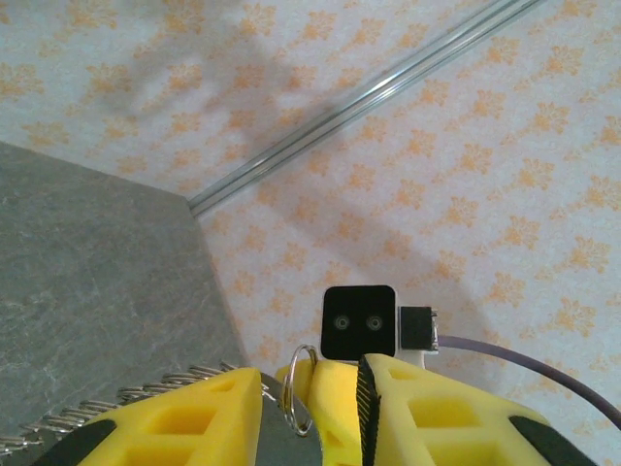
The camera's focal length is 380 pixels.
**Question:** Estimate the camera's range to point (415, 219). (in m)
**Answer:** It's roughly 0.665 meters from the lens.

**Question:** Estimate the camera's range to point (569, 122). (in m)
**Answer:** It's roughly 0.590 meters from the lens.

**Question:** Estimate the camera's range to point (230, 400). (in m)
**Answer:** It's roughly 0.069 meters from the lens.

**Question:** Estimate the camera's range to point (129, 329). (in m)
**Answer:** It's roughly 0.517 meters from the lens.

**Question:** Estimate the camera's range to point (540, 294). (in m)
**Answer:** It's roughly 0.579 meters from the lens.

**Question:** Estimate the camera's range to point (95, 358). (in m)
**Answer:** It's roughly 0.454 meters from the lens.

